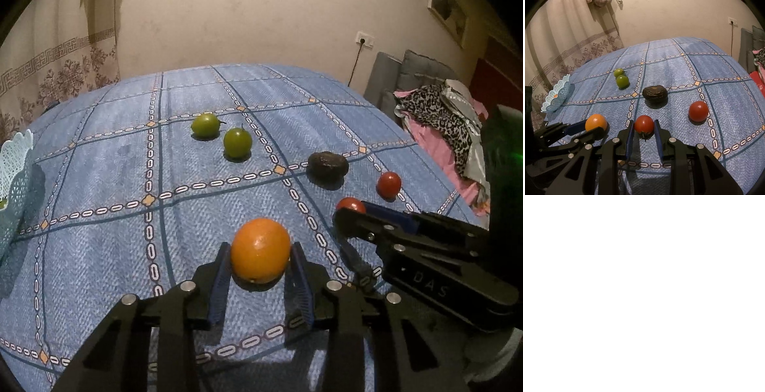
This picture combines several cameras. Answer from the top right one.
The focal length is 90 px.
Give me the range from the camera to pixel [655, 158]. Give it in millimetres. Maybe 98 millimetres.
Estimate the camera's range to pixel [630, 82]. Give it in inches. Its depth is about 8.6 inches.
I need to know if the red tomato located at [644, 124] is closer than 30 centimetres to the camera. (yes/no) Yes
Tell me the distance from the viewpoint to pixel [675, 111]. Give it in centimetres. The camera is 13.6 centimetres from pixel [675, 111].
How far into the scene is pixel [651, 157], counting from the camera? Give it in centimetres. Approximately 10.1 centimetres.
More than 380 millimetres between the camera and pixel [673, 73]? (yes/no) No
